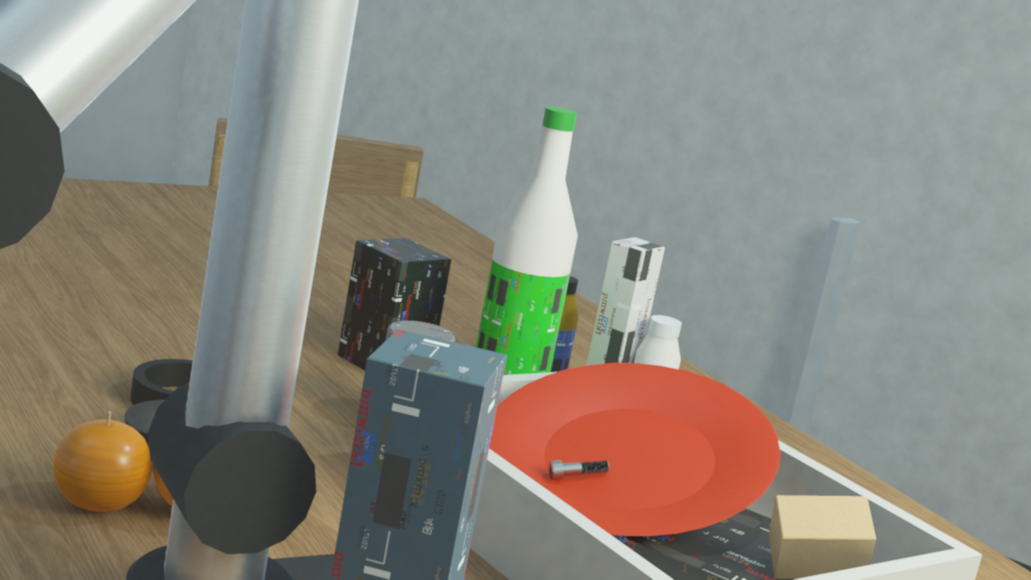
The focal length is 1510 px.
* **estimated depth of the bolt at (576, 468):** 122 cm
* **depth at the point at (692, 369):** 173 cm
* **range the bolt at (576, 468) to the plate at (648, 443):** 8 cm
